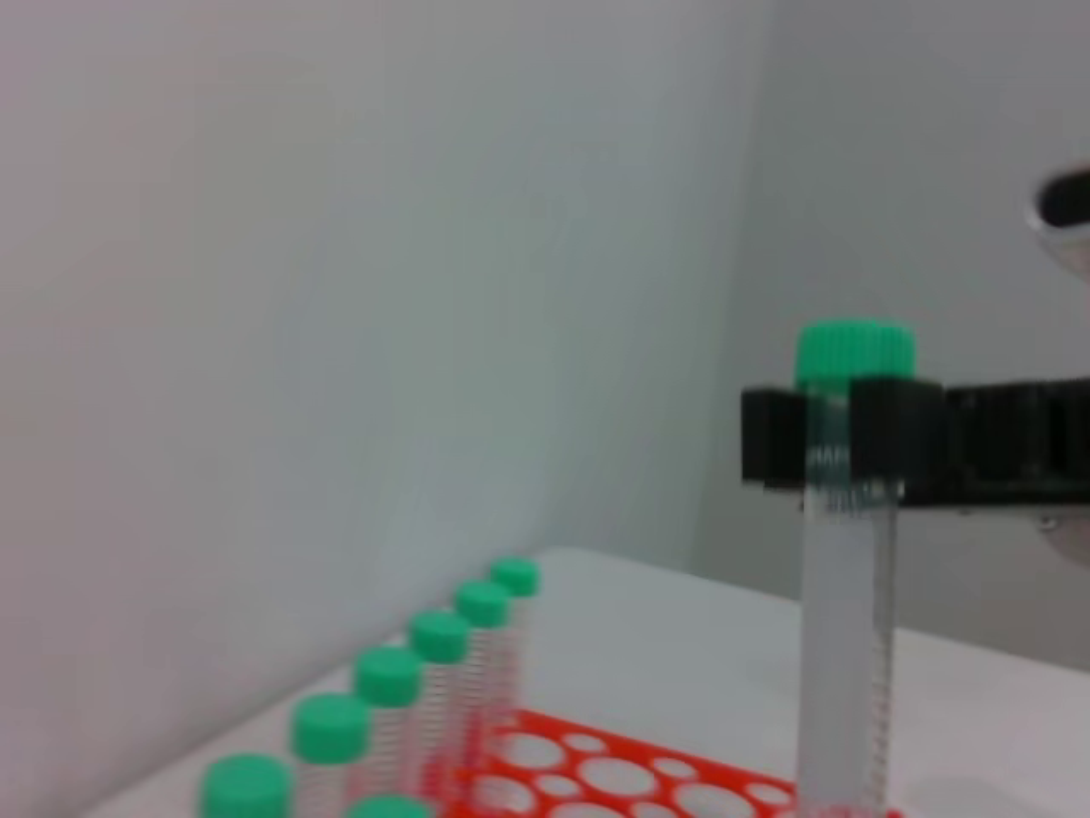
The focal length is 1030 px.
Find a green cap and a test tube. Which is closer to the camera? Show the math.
Green cap: at (244, 784), depth: about 25.6 cm
Test tube: at (331, 723), depth: about 28.7 cm
Compare the depths: 25.6 < 28.7
Answer: green cap
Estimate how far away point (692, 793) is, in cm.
42.5
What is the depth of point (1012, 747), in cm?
60.5
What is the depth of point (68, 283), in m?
0.393
